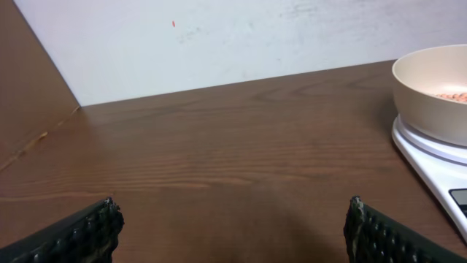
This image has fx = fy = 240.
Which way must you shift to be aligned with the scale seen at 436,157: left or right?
I'd say right.
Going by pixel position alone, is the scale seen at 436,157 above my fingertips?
Yep.
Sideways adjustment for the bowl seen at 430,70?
27 cm to the right, roughly.
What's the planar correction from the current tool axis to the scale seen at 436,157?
Move 23 cm to the right and 7 cm down.
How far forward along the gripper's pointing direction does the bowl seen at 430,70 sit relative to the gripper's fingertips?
About 26 cm.
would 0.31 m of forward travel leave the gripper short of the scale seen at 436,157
nope
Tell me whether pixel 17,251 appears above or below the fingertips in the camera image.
In the camera image, pixel 17,251 is below the fingertips.
